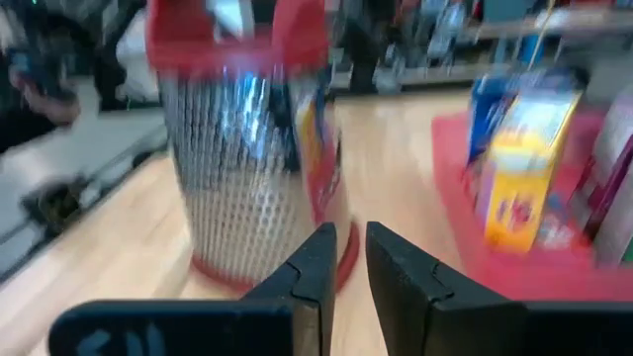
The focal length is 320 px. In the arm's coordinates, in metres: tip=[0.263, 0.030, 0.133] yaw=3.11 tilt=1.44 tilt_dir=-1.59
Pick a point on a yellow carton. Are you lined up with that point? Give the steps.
Yellow carton: pixel (528, 141)
Where the gripper would land if lowered vertically: below the image
Gap right in the image ≈ 0.118 m
Gap up in the image ≈ 0.099 m
Image right, in the arm's axes = (cos(yaw), sin(yaw)) = (cos(3.11), sin(3.11)) = (-1.000, 0.032)
Image up, in the arm's axes = (-sin(yaw), cos(yaw)) = (-0.032, -1.000)
Move = gap right · image right + gap up · image up = 0.118 · (-1.000, 0.032) + 0.099 · (-0.032, -1.000) = (-0.121, -0.095) m
Target = tip + move = (0.263, 0.030) + (-0.121, -0.095) = (0.142, -0.065) m
Length of the move = √((-0.121)² + (-0.095)²) = 0.154 m
Lined up (within 0.02 m)? 0.154 ≥ 0.02, so no
